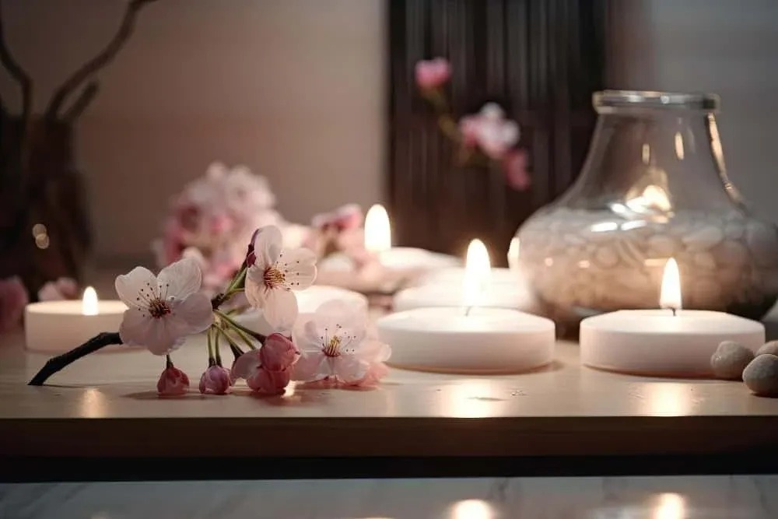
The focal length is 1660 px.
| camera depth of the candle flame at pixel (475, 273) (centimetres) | 58 |
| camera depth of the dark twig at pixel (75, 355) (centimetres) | 49 |
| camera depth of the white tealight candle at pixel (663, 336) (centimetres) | 53 |
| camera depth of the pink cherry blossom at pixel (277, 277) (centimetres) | 50 |
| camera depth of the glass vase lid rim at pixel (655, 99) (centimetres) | 62 |
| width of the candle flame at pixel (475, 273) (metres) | 0.01 |
